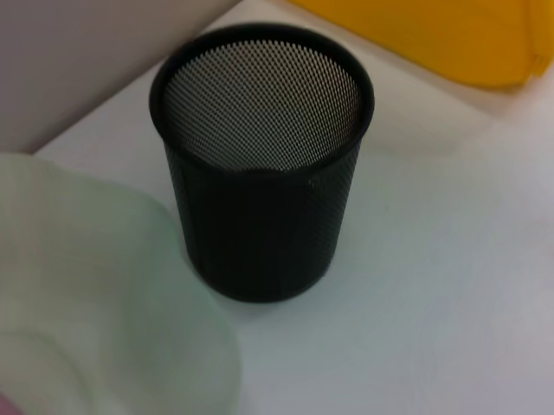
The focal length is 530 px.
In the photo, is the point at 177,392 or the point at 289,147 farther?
the point at 289,147

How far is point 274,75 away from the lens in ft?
0.771

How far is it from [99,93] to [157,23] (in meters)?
0.059

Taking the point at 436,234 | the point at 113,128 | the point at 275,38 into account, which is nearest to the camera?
the point at 275,38

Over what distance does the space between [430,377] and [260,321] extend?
82 mm

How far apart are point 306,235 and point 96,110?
181 millimetres

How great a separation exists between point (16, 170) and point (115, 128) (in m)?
0.071

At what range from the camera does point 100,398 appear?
22.6cm

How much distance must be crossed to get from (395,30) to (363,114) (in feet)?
0.596

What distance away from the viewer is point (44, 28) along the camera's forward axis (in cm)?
27.7

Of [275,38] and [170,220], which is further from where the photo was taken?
[170,220]

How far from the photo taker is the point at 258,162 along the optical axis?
279 millimetres

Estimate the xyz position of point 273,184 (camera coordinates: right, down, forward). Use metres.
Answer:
(0.001, -0.009, 0.177)

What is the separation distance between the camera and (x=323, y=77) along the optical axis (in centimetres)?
22.5

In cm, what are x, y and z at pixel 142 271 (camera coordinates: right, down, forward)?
(-6.2, 2.9, 25.3)

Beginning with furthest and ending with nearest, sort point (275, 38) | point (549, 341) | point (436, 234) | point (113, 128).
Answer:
1. point (113, 128)
2. point (436, 234)
3. point (549, 341)
4. point (275, 38)

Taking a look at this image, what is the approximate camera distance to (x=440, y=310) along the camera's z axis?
0.260 meters

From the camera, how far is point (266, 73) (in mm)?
234

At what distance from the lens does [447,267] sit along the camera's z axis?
27.4 centimetres

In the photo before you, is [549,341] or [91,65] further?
[91,65]

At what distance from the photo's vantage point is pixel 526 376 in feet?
0.796

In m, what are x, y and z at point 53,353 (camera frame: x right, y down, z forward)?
(-0.096, 0.063, 0.234)

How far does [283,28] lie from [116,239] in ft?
0.414
